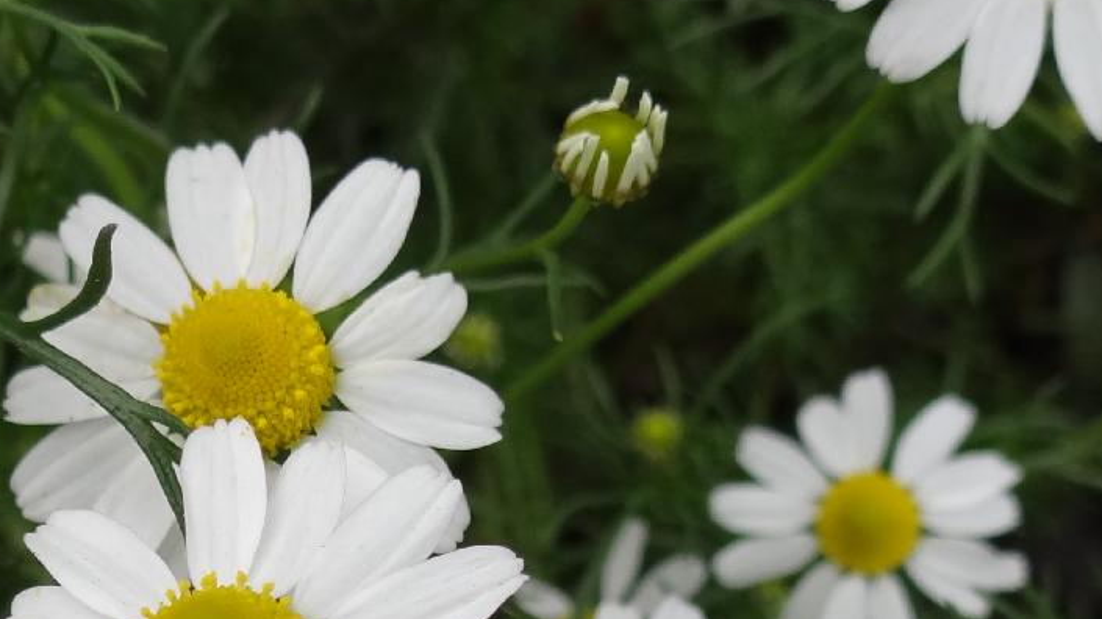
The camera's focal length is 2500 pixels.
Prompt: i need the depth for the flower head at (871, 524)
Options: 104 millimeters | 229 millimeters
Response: 229 millimeters

